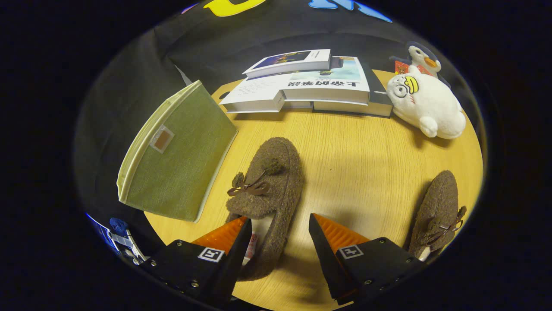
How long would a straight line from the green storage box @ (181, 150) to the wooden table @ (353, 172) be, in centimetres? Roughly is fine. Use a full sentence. The 3D distance between the green storage box @ (181, 150) and the wooden table @ (353, 172) comes to 28 cm.
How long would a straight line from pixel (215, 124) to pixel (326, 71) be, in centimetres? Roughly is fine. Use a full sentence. The 3D distance between pixel (215, 124) and pixel (326, 71) comes to 27 cm.
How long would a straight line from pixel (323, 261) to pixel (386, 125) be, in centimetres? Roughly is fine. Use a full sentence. The 3D distance between pixel (323, 261) and pixel (386, 125) comes to 27 cm.
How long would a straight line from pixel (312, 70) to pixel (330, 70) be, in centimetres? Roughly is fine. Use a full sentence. The 3D distance between pixel (312, 70) and pixel (330, 70) comes to 4 cm.
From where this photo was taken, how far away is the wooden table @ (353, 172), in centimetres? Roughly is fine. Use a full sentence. In camera coordinates, the wooden table @ (353, 172) has a depth of 19 cm.
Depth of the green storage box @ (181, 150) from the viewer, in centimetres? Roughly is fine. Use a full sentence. The green storage box @ (181, 150) is at a depth of 20 cm.
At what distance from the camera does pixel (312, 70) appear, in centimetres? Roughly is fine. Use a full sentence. Along the camera's viewing axis, pixel (312, 70) is 25 cm out.
